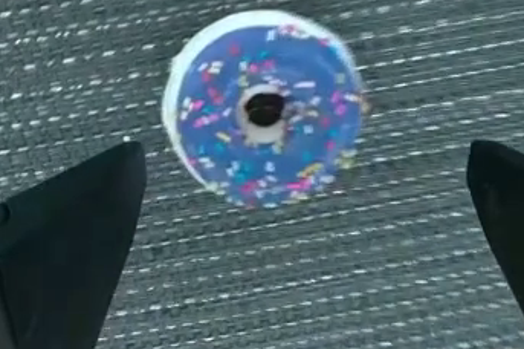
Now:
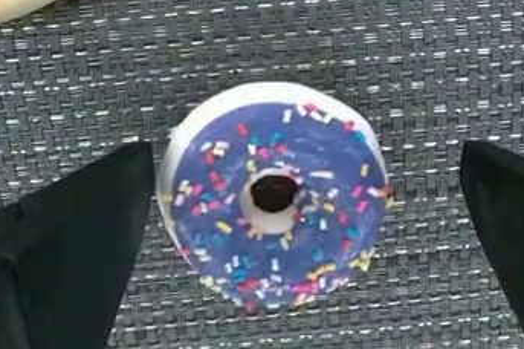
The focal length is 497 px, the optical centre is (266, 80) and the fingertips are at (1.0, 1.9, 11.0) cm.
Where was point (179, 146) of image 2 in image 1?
[180, 70]
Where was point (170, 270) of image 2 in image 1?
[178, 190]
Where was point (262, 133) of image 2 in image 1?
[250, 52]
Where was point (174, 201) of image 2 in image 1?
[180, 117]
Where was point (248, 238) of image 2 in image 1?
[245, 146]
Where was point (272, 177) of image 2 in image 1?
[262, 95]
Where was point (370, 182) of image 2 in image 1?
[346, 89]
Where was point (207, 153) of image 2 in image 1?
[204, 73]
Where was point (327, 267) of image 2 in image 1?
[315, 165]
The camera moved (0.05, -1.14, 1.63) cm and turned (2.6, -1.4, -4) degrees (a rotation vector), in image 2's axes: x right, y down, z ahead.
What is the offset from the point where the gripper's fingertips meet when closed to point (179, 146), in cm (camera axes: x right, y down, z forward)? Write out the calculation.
Match in image 1: (180, 70)
Lens distortion: small
With the camera's turn undone = (180, 70) rotated by (-2.6, 1.4, 4) degrees = (193, 87)
Parallax in y = 87 − 146 = -59 px
Pixels from centre = 87 − 80 = 7 px
Depth = (focal length × move down − pixels from centre × move ahead) / parallax = (497 × (-1.14) − 7 × 1.63) / (-59) = (-566.58 − 11.41) / (-59) = -577.99 / (-59) = 9.8 cm
Right of the camera = (x − centre x) × depth / focal length = (179 − 266) × 9.8 / 497 = -1.7 cm
Down from the camera = (y − centre y) × depth / focal length = (146 − 80) × 9.8 / 497 = 1.3 cm
Offset = (right, down, depth) − fingertips = (-1.7, 1.3, 9.8) − (1.0, 1.9, 11.0) = (-2.7, -0.6, -1.2) cm
Between the fingers? maybe
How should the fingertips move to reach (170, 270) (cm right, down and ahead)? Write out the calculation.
Match in image 1: (178, 190)
Lens distortion: small
With the camera's turn undone = (178, 190) rotated by (-2.6, 1.4, 4) degrees = (181, 207)
Parallax in y = 207 − 270 = -63 px
Pixels from centre = 207 − 80 = 127 px
Depth = (focal length × move down − pixels from centre × move ahead) / parallax = (497 × (-1.14) − 127 × 1.63) / (-63) = (-566.58 − 207.01) / (-63) = -773.59 / (-63) = 12.3 cm
Right of the camera = (x − centre x) × depth / focal length = (170 − 266) × 12.3 / 497 = -2.4 cm
Down from the camera = (y − centre y) × depth / focal length = (270 − 80) × 12.3 / 497 = 4.7 cm
Offset = (right, down, depth) − fingertips = (-2.4, 4.7, 12.3) − (1.0, 1.9, 11.0) = (-3.4, 2.8, 1.3) cm
Between the fingers? no
